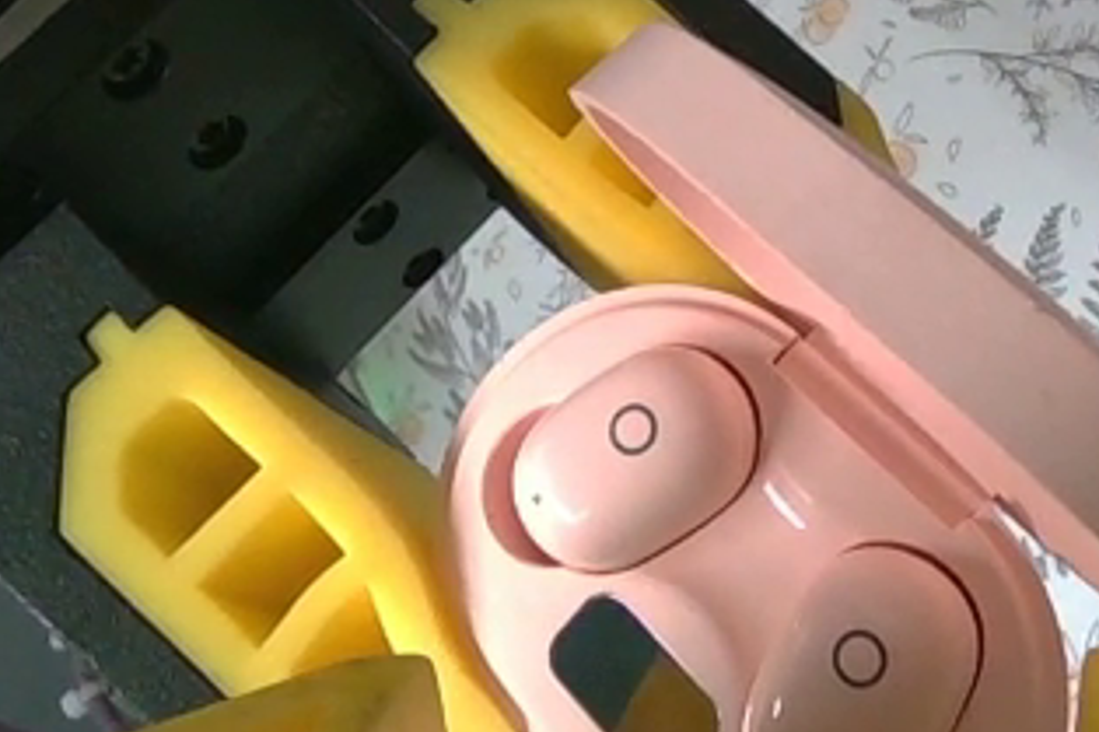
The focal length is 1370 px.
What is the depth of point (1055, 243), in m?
0.38
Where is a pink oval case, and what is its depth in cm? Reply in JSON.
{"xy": [890, 330], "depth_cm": 8.0}
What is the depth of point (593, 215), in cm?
12.5
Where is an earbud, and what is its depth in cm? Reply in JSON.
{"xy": [649, 453], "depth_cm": 10.9}
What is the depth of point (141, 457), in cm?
11.6
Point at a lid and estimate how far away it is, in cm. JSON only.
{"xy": [1006, 383], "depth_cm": 7.7}
